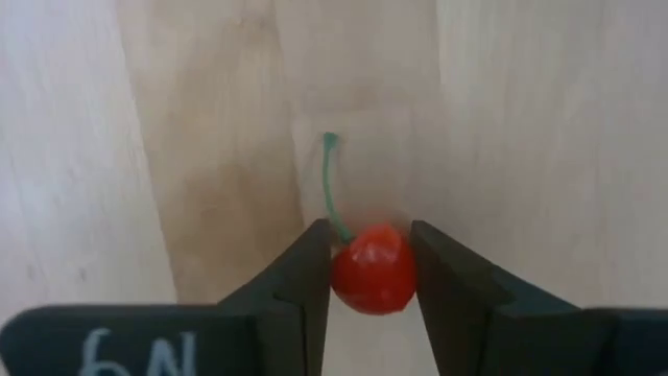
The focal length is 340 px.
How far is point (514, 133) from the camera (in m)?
0.11
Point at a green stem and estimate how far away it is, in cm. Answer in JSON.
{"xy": [327, 182], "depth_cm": 11.0}
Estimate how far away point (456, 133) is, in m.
0.11
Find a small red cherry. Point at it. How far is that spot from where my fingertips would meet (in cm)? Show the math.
Where the fingertips would meet: pixel (366, 244), depth ≈ 10.9 cm
Small red cherry: pixel (373, 274), depth ≈ 9.5 cm
Forward = object depth − fingertip depth = 9.5 − 10.9 = -1.4 cm
Right of the fingertips ≈ 0.0 cm
Down from the fingertips ≈ 0.6 cm
Total distance = √(forward² + right² + down²) = √((-1.4)² + 0.0² + 0.6²) = 1.5 cm
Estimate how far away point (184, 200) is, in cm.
11.2
